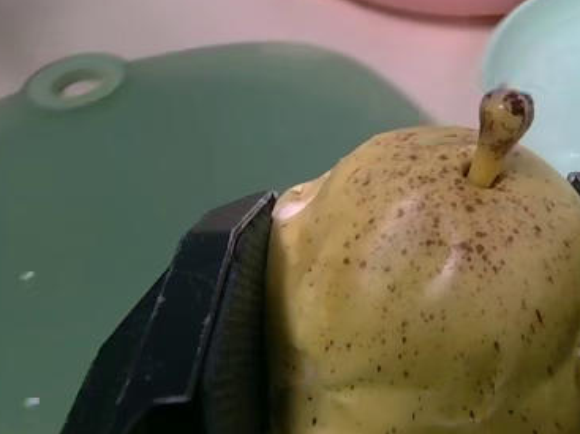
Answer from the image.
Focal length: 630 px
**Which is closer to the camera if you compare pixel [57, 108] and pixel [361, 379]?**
pixel [361, 379]

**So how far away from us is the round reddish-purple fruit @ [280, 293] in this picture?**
not in view

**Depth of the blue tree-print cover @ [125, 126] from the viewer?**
can't see any blue tree-print cover

